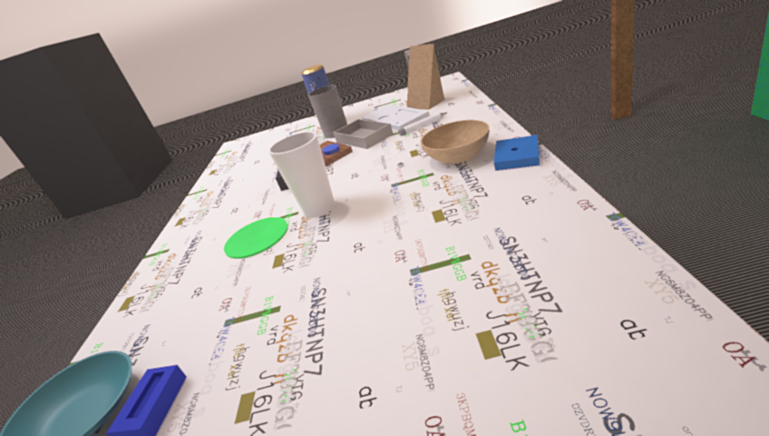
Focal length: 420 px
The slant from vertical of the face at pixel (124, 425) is 90°.
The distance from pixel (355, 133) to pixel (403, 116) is 4.3 in.
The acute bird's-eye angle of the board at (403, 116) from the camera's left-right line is 56°.
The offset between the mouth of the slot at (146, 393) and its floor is 0.2 in.
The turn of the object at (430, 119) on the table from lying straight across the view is 24°.
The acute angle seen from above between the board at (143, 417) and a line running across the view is 87°.
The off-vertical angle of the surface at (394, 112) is 89°.
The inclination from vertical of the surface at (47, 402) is 51°.
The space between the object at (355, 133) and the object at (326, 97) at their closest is 0.9 in.
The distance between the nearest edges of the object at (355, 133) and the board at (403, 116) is 0.7 in.
